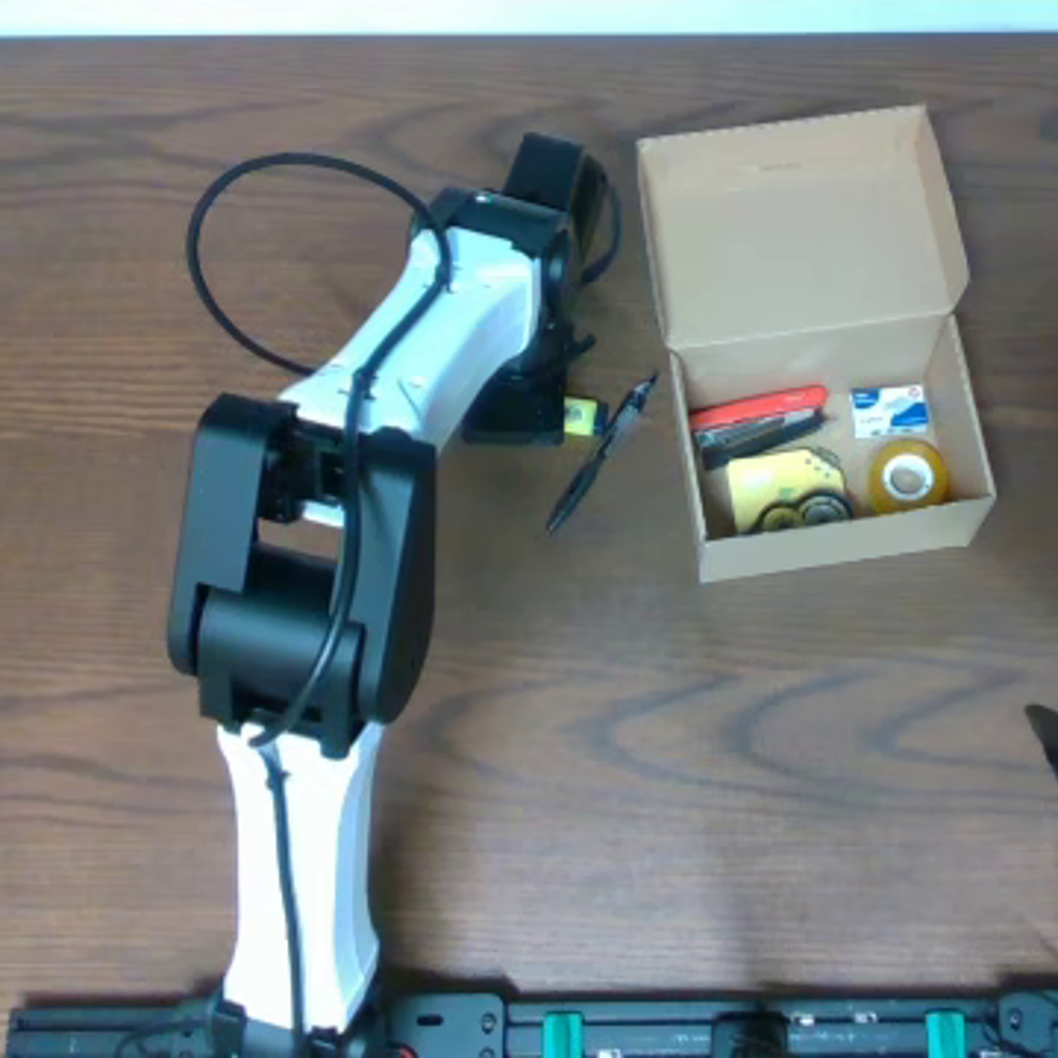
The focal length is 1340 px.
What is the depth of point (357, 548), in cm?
52.8
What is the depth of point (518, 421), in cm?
86.5
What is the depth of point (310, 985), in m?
0.65
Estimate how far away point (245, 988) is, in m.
0.66
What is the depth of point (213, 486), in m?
0.53
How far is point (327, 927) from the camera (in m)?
0.64
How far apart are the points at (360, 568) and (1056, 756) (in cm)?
27.9
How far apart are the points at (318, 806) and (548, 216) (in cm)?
32.0
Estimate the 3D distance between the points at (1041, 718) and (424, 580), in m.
0.27
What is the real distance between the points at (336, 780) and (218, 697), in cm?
6.2
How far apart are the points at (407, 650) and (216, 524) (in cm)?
9.4
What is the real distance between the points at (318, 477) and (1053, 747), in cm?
31.5
